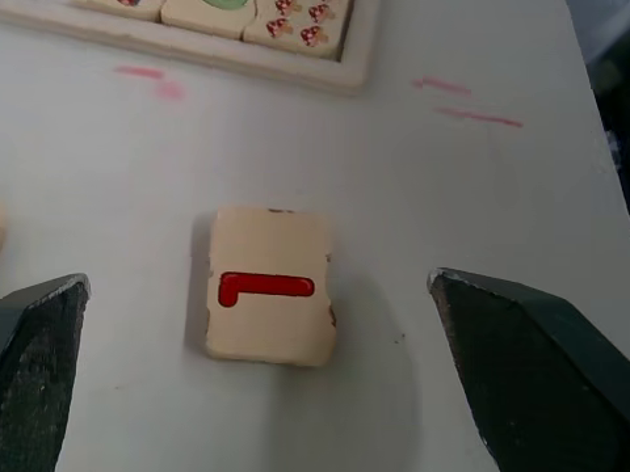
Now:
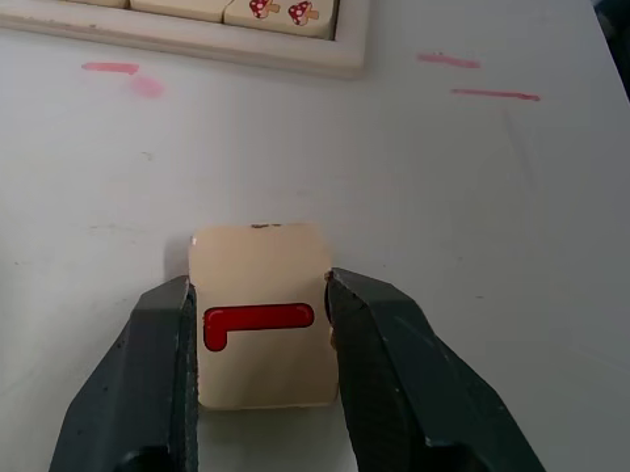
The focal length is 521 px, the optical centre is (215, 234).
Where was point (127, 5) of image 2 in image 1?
[159, 20]
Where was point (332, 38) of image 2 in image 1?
[338, 60]
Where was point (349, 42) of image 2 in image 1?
[353, 64]
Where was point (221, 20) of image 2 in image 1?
[240, 37]
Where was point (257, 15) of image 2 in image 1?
[273, 35]
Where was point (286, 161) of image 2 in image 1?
[288, 163]
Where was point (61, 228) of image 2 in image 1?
[85, 204]
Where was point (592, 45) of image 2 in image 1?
[577, 82]
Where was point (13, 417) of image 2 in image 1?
hidden
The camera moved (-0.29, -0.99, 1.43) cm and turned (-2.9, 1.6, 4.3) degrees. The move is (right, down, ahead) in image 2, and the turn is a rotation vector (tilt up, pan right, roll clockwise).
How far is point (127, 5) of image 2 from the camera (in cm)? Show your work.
In image 1: (159, 20)
Lens distortion: small
Without the rotation = (159, 20) rotated by (2.9, -1.6, -4.3) degrees = (125, -7)
Shift in y = -7 - 5 = -12 px
Pixels from centre = -7 - 234 = -241 px
Depth = (focal length · move down - pixels from centre · move ahead) / shift = (521 · (-0.99) - (-241) · 1.43) / (-12) = (-515.79 - (-344.63)) / (-12) = -171.16 / (-12) = 14.3 cm
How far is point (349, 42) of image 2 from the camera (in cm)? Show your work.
In image 1: (353, 64)
Lens distortion: small
Without the rotation = (353, 64) rotated by (2.9, -1.6, -4.3) degrees = (326, 26)
Shift in x = 326 - 349 = -23 px
Pixels from centre = 326 - 215 = 111 px
Depth = (focal length · move right - pixels from centre · move ahead) / shift = (521 · (-0.29) - 111 · 1.43) / (-23) = (-151.09 - 158.73) / (-23) = -309.82 / (-23) = 13.5 cm
